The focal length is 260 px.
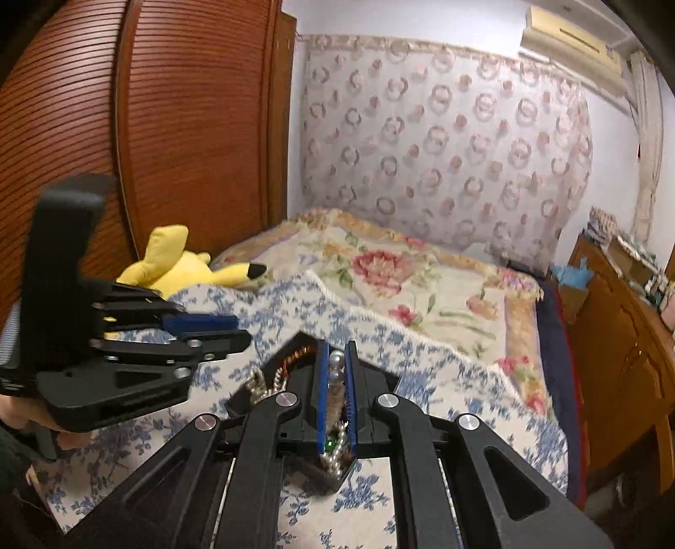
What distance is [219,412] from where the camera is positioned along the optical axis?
0.248 metres

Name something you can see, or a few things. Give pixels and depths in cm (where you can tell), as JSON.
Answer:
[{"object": "pearl necklace", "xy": [336, 368]}, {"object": "wooden wardrobe", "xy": [169, 148], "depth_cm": 65.6}]

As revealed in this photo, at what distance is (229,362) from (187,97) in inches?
35.32

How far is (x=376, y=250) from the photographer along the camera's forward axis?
118.7 cm

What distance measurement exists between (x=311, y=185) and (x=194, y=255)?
1.704 meters

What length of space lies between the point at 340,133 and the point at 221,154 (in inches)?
48.35

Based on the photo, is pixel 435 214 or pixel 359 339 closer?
pixel 359 339

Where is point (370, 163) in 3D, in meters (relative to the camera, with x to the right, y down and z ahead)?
(0.264, -0.934, 1.834)

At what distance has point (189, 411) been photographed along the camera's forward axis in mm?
241

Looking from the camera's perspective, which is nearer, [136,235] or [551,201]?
[136,235]

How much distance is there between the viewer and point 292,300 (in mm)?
703

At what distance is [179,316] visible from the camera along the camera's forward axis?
0.152 m

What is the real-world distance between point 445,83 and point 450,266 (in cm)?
133.4

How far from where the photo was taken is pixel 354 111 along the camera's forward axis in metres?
1.656

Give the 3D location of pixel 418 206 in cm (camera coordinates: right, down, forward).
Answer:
(62.6, -59.7, 184.5)

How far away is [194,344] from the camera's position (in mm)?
133

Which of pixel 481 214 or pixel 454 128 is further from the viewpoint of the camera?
pixel 481 214

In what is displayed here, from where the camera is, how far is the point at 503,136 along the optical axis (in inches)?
50.86
